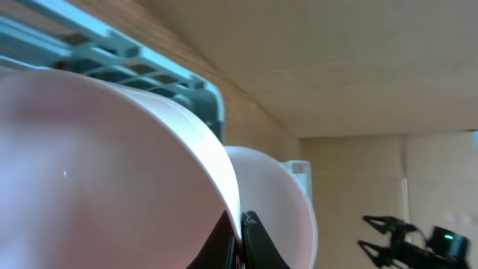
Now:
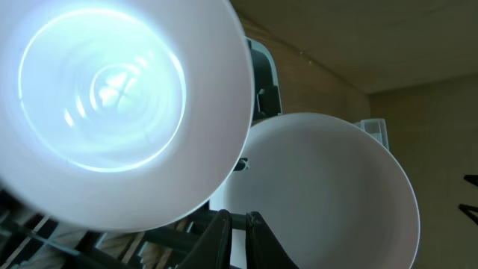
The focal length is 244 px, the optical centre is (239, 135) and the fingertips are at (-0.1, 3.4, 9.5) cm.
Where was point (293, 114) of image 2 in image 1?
[232, 147]
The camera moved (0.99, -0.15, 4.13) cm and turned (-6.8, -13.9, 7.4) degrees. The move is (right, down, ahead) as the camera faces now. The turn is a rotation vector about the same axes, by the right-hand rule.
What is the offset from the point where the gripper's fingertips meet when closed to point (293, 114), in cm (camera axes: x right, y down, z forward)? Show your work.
Same point in image 1: (232, 147)
Lens distortion: small
Without the rotation = (232, 147) rotated by (6.8, 13.9, -7.4) degrees = (292, 115)
Disparity in x = 292 - 293 = -1 px, too small to triangulate
Depth by eye ≈ 21.6 cm
Right of the camera = (x - centre x) * depth / focal length = (293 - 239) * 21.6 / 244 = 4.8 cm
Down from the camera = (y - centre y) * depth / focal length = (114 - 135) * 21.6 / 244 = -1.9 cm
Offset = (right, down, depth) - fingertips = (4.8, -1.9, 21.6) - (-0.1, 3.4, 9.5) = (4.9, -5.3, 12.1) cm
Between the fingers? no
